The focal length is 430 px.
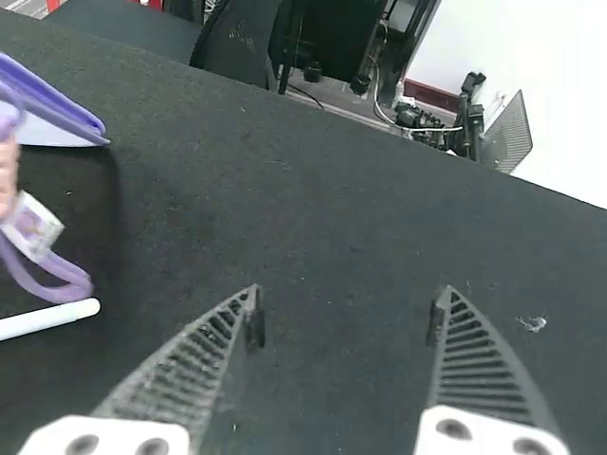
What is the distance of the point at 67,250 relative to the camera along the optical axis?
30.4 centimetres

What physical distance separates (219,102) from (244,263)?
179mm

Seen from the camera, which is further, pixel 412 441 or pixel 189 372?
pixel 412 441

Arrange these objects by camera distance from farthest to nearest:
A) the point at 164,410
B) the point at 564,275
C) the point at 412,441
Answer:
the point at 564,275 > the point at 412,441 > the point at 164,410

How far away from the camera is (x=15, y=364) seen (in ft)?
0.84

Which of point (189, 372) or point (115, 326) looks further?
point (115, 326)

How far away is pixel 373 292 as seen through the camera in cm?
32.8

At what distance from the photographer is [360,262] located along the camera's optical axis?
342 millimetres

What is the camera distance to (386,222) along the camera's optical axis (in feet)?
1.21

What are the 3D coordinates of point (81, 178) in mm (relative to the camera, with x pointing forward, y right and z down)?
(338, -170, -34)

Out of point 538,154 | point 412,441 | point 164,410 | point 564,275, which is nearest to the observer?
point 164,410

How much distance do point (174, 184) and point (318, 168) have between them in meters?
0.13

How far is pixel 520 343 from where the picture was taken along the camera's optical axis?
32.6 cm

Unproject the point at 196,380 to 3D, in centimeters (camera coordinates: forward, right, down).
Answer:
(9.1, -2.1, 3.3)

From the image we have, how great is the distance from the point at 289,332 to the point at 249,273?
53mm

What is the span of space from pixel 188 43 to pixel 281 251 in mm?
884

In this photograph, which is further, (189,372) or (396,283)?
(396,283)

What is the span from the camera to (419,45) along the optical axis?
5.981ft

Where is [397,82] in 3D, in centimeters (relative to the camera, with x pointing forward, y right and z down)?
(196.1, 45.2, -63.4)

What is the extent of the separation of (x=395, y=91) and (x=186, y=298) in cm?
186.5

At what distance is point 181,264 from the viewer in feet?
1.03

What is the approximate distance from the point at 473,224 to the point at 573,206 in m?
0.12

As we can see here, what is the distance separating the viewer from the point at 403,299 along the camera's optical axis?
329 millimetres
